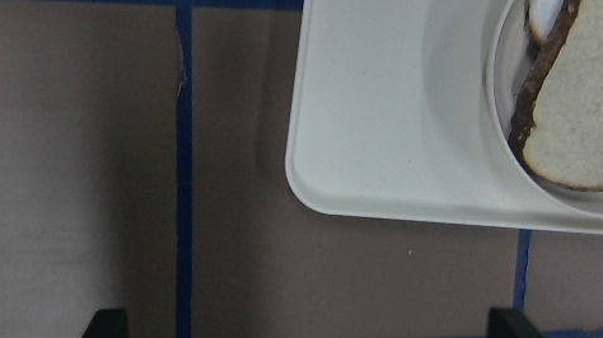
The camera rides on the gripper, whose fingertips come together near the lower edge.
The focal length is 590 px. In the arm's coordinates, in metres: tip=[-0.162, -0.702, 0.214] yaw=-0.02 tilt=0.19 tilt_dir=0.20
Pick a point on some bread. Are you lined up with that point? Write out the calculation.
Bread: at (585, 122)
Going straight down, the gripper lands at: (214, 178)
Error right in the picture: about 0.235 m
Error up in the picture: about 0.031 m
Picture right, in the arm's axes = (cos(yaw), sin(yaw)) = (cos(-0.02), sin(-0.02)) = (1.000, -0.020)
Picture up, in the arm's axes = (-sin(yaw), cos(yaw)) = (0.020, 1.000)
Move = error right * picture right + error up * picture up = 0.235 * (1.000, -0.020) + 0.031 * (0.020, 1.000) = (0.236, 0.026) m
New position = tip + move = (-0.162, -0.702) + (0.236, 0.026) = (0.074, -0.676) m
Distance to move = sqrt(0.236^2 + 0.026^2) = 0.237 m
Lined up (within 0.02 m)? 0.237 >= 0.02, so no
